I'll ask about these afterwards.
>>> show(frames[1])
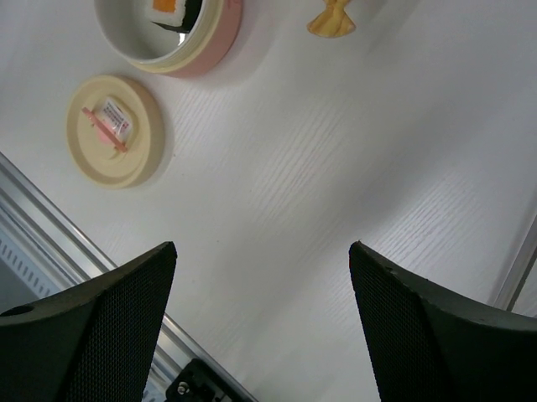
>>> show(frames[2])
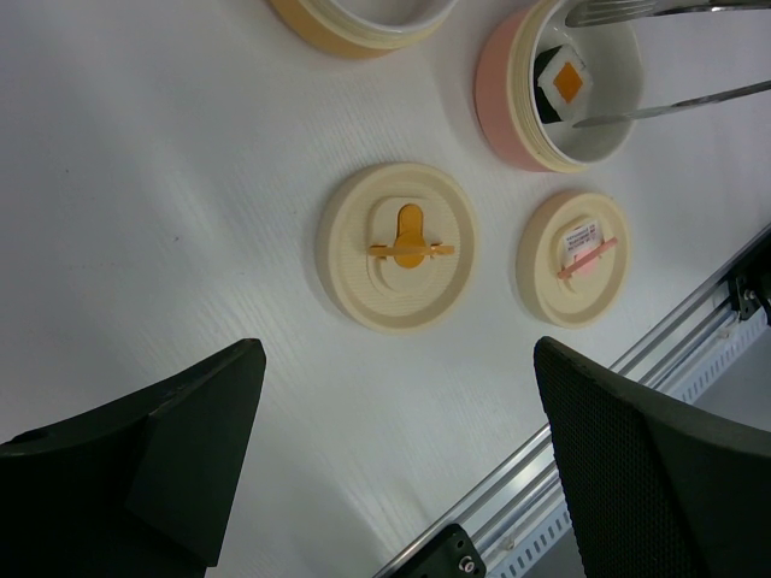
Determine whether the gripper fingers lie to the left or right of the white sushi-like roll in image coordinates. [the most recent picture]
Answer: left
